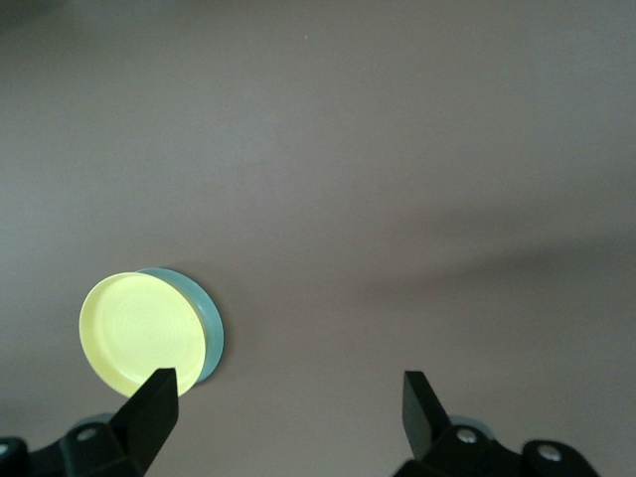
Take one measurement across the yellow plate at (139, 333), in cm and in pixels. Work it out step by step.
Real size ~ 17.9 cm
Edge pixels: (79, 334), (204, 334)
Apparent size = 204 - 79 = 125 px
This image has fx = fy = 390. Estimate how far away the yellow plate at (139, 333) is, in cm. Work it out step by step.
Depth = focal length * real size / apparent size = 390 * 17.9 / 125 = 55.8 cm
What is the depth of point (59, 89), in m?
0.517
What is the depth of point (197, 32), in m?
0.470
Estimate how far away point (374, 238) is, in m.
0.476
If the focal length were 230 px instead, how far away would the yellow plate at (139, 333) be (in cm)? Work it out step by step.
Depth = focal length * real size / apparent size = 230 * 17.9 / 125 = 32.9 cm
